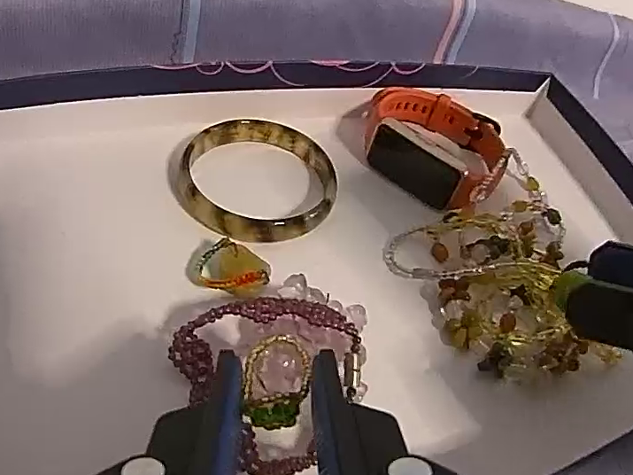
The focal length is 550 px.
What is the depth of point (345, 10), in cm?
29.0
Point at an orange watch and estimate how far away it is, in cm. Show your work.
Position in the image: (403, 155)
Edges: (367, 112), (498, 183)
Size in pixels = √((498 − 367)² + (183 − 112)²) = 149 px
Physical size ≈ 6.4 cm
Depth = focal length × physical size ÷ size in pixels = 550 × 6.4 ÷ 149 = 23.6 cm
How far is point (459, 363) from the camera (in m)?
0.176
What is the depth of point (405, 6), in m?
0.298
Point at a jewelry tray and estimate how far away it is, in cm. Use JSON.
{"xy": [53, 292], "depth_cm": 16.7}
